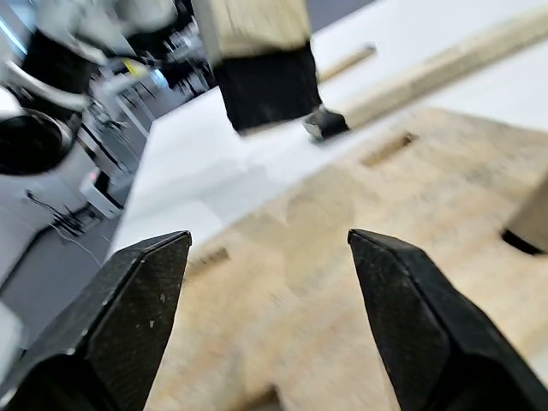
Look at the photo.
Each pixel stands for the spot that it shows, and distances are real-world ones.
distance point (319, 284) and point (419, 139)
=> They're about 11.7 cm apart.
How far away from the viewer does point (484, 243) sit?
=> 10.4 cm from the camera.
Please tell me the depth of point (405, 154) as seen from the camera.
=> About 16.3 cm from the camera.
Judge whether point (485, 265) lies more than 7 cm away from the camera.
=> yep
